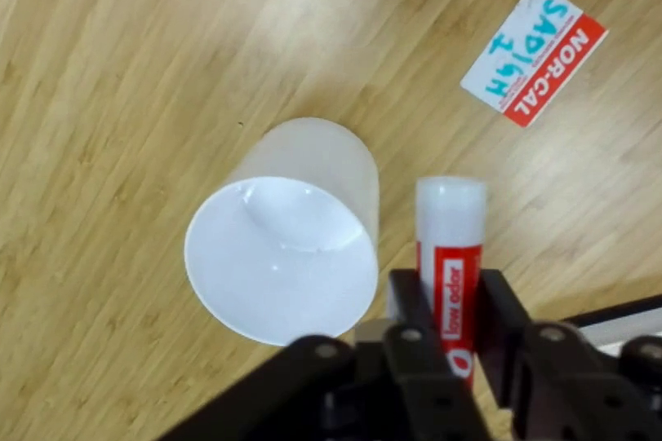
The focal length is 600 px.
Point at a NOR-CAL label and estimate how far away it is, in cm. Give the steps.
Location: (547, 38)
Edge pixels: (498, 31), (566, 80)
Apparent span = √((566 - 498)² + (80 - 31)²) = 84 px
Real span ≈ 3.8 cm
Distance = focal length × real span / apparent span = 600 × 3.8 / 84 = 27.1 cm
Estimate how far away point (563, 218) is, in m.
0.294
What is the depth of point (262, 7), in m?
0.261
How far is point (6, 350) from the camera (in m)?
0.376
